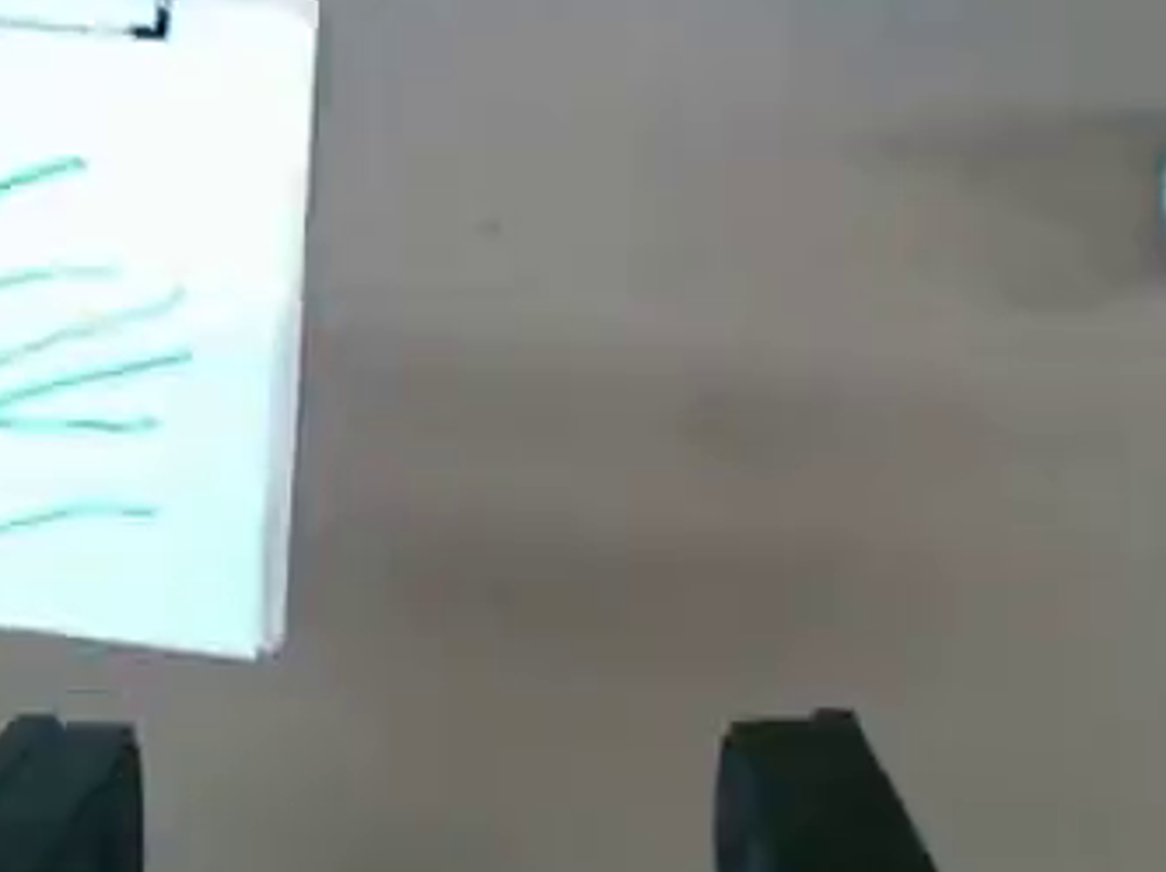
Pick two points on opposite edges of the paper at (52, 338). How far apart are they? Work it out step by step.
True span ~ 27.9 cm
Endpoints: (36, 628), (69, 33)
Apparent span = sqrt((69 - 36)**2 + (628 - 33)**2) = 596 px
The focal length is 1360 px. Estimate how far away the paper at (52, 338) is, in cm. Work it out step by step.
Distance from the camera = focal length * true span / apparent span = 1360 * 27.9 / 596 = 63.7 cm
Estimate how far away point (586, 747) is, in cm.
64.8
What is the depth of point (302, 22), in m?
0.595
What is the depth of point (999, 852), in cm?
65.0
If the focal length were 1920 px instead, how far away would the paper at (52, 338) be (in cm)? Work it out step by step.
Distance from the camera = focal length * true span / apparent span = 1920 * 27.9 / 596 = 89.9 cm
